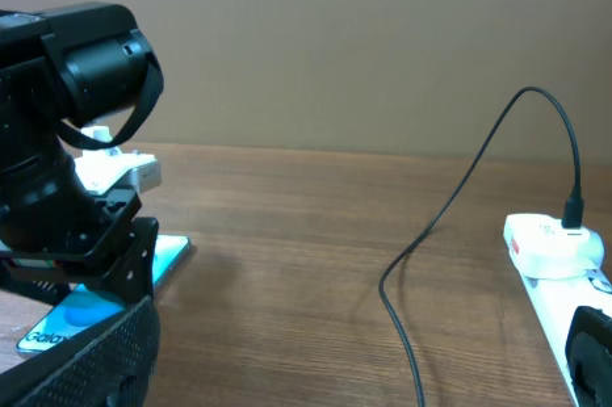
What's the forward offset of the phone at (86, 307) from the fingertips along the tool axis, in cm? About 18.7 centimetres.
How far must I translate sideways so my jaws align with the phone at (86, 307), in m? It's 0.223 metres left.
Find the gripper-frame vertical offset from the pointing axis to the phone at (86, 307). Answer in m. It's 0.169 metres down in the gripper's frame.
